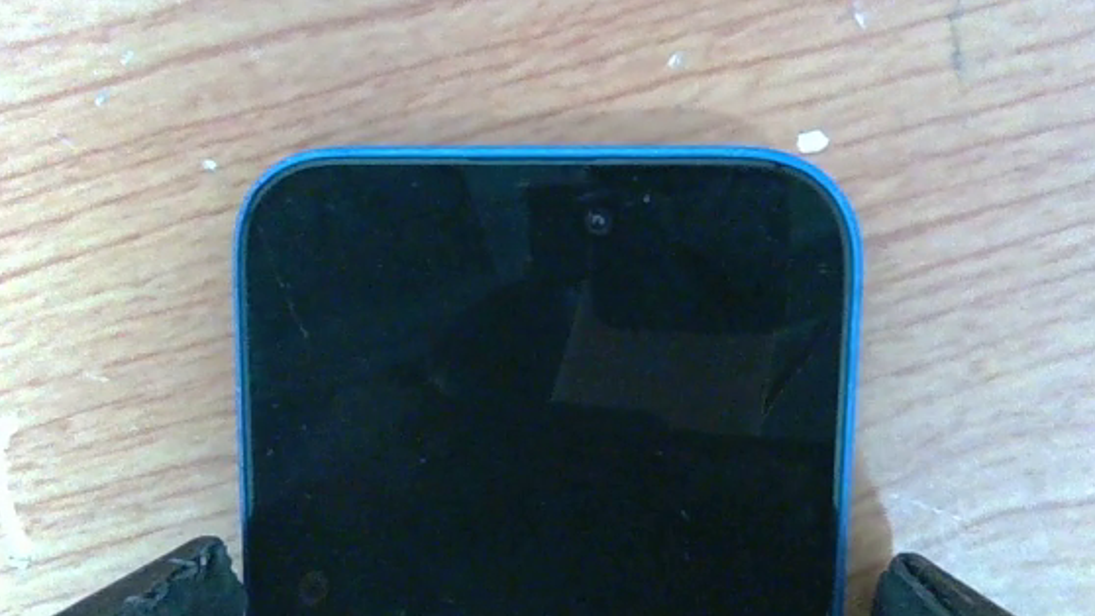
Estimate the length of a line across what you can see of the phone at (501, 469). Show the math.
Actual size ≈ 7.1 cm
Endpoints: (242, 469), (848, 469)
Size in pixels = 848 - 242 = 606 px
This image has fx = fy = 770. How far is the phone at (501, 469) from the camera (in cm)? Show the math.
Depth = focal length · actual size / size in pixels = 770 · 7.1 / 606 = 9.0 cm
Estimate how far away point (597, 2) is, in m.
0.090
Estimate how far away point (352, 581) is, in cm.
9.1
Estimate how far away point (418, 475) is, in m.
0.089
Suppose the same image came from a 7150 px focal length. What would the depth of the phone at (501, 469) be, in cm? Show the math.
Depth = focal length · actual size / size in pixels = 7150 · 7.1 / 606 = 83.8 cm
